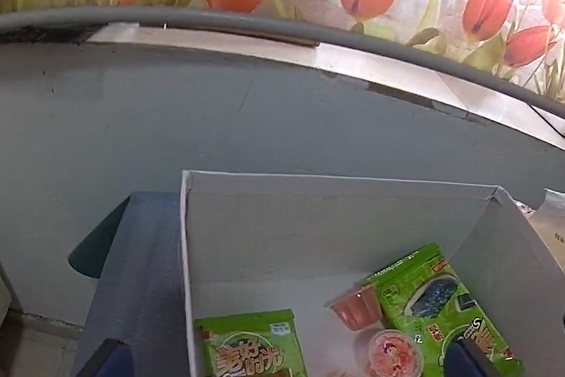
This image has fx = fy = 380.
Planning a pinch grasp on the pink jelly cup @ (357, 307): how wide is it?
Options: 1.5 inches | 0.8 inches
1.5 inches
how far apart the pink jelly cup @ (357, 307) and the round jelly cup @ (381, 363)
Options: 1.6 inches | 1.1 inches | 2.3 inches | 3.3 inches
2.3 inches
